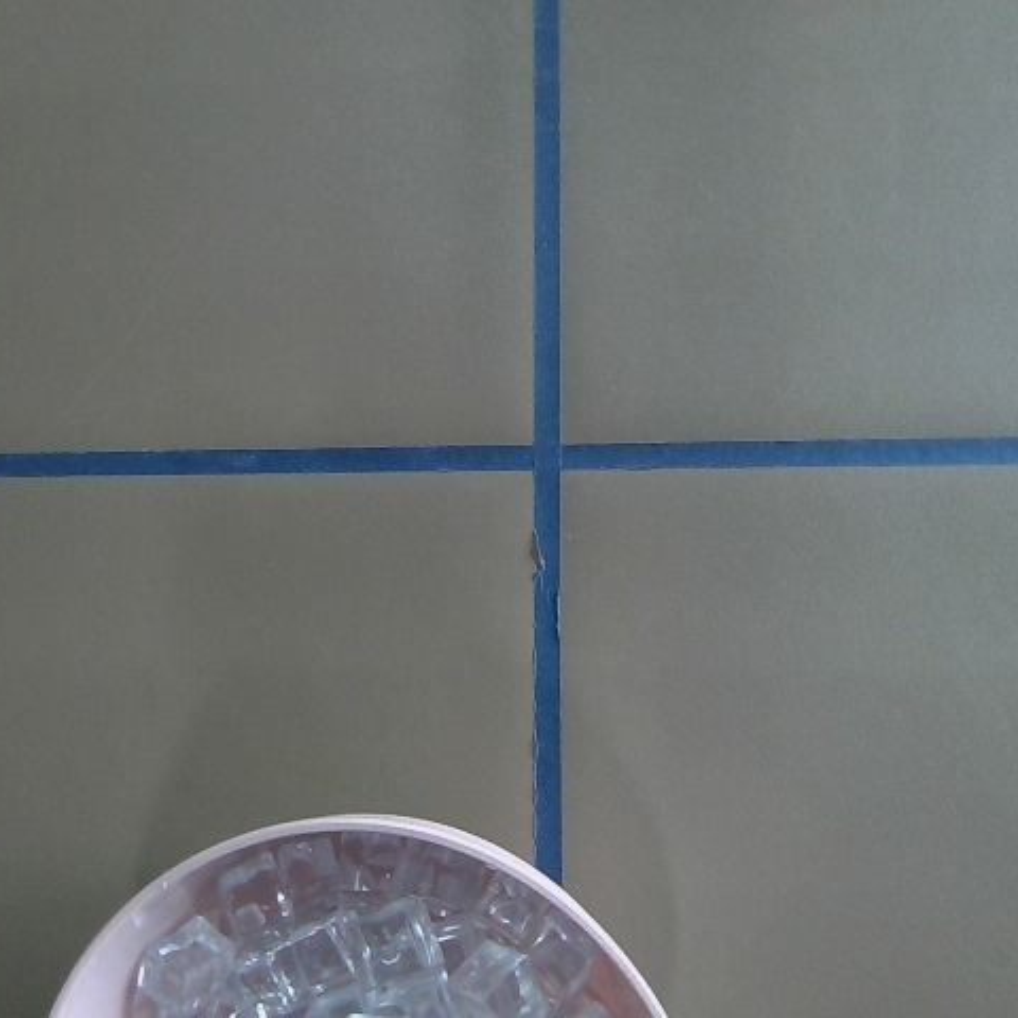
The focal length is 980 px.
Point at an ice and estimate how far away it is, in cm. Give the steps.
Pixel: (495, 985)
Endpoints: (452, 978), (535, 978)
Span in pixels = 535 - 452 = 83 px
Physical span ≈ 2.6 cm
Depth = focal length × physical span / span in pixels = 980 × 2.6 / 83 = 30.7 cm
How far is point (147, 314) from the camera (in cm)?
40.8
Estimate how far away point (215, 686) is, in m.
0.395
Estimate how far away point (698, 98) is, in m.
0.386
